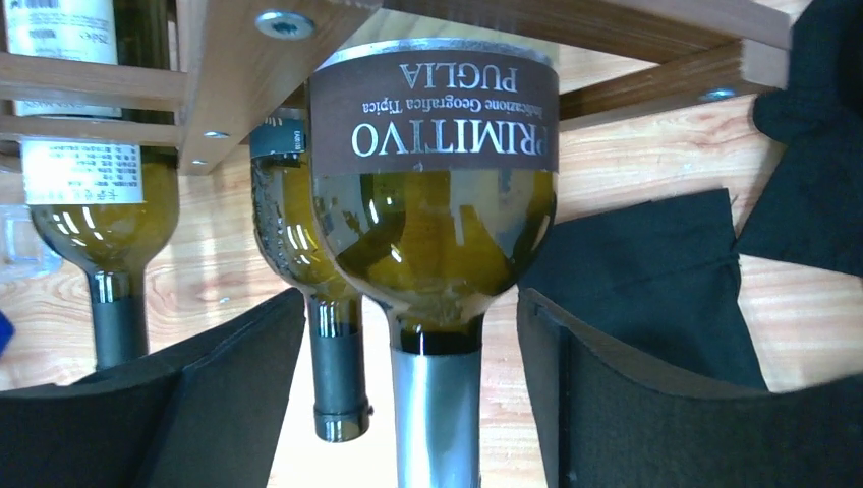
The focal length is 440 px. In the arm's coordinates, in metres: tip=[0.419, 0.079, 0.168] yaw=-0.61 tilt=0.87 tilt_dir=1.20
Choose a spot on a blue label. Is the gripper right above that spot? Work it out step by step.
Blue label: pixel (277, 137)
Spot straight below the gripper: (409, 298)
Offset right in the picture: about -0.069 m
Offset up in the picture: about 0.064 m
Picture right, in the arm's axes = (cos(yaw), sin(yaw)) = (cos(-0.61), sin(-0.61)) = (0.820, -0.573)
Picture up, in the arm's axes = (-sin(yaw), cos(yaw)) = (0.573, 0.820)
Move = offset right * picture right + offset up * picture up = -0.069 * (0.820, -0.573) + 0.064 * (0.573, 0.820) = (-0.020, 0.092) m
Goal = tip + move = (0.419, 0.079) + (-0.020, 0.092) = (0.399, 0.171) m
Length of the move = sqrt((-0.020)^2 + 0.092^2) = 0.094 m
Lined up (within 0.02 m)? 0.094 >= 0.02, so no
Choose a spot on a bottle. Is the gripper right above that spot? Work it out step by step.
Bottle: pixel (100, 187)
Spot straight below the gripper: (409, 298)
Offset right in the picture: about -0.187 m
Offset up in the picture: about 0.046 m
Picture right, in the arm's axes = (cos(yaw), sin(yaw)) = (cos(-0.61), sin(-0.61)) = (0.820, -0.573)
Picture up, in the arm's axes = (-sin(yaw), cos(yaw)) = (0.573, 0.820)
Move = offset right * picture right + offset up * picture up = -0.187 * (0.820, -0.573) + 0.046 * (0.573, 0.820) = (-0.127, 0.145) m
Goal = tip + move = (0.419, 0.079) + (-0.127, 0.145) = (0.292, 0.224) m
Length of the move = sqrt((-0.127)^2 + 0.145^2) = 0.193 m
Lined up (within 0.02 m)? 0.193 >= 0.02, so no
